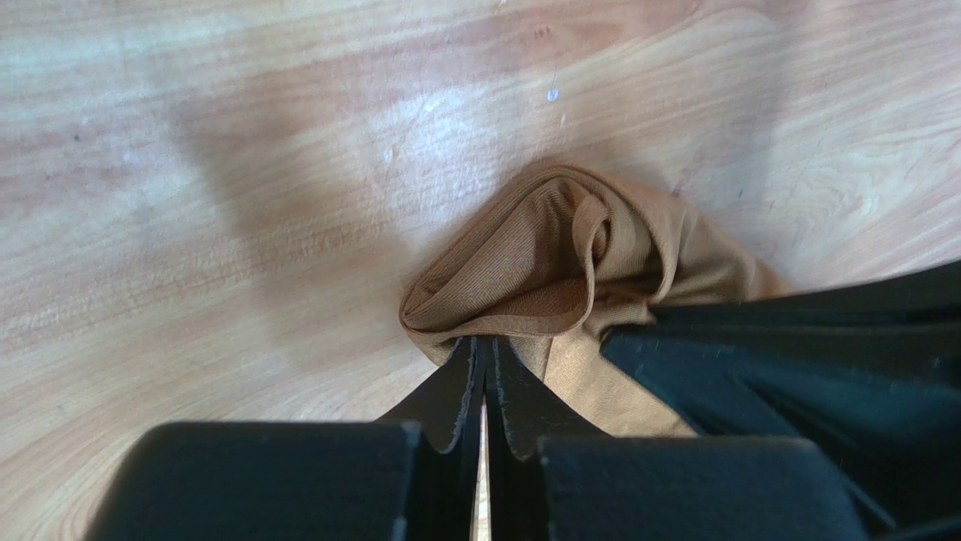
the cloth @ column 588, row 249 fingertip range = 4.1 cm
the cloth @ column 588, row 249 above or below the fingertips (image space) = above
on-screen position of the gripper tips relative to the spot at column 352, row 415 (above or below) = above
